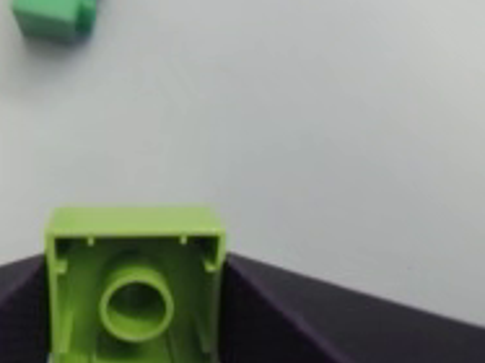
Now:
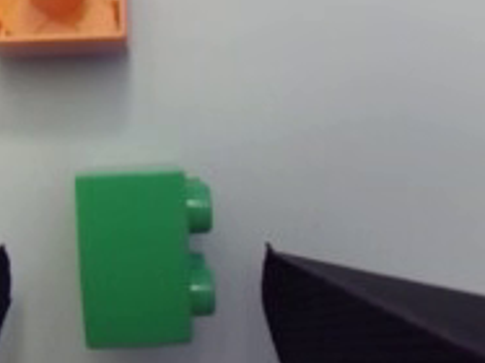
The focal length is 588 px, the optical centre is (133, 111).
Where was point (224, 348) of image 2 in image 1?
[93, 89]
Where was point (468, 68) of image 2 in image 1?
out of view
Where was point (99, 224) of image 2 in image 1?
out of view
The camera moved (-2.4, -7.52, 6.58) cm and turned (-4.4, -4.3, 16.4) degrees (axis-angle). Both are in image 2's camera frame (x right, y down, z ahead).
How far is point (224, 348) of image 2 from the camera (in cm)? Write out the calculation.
Match in image 1: (93, 89)
Lens distortion: too large to triangulate
Estimated depth ≈ 12.8 cm
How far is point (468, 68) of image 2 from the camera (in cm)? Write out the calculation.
Match in image 1: out of view, so can't triangulate
Estimated depth ≈ 12.9 cm
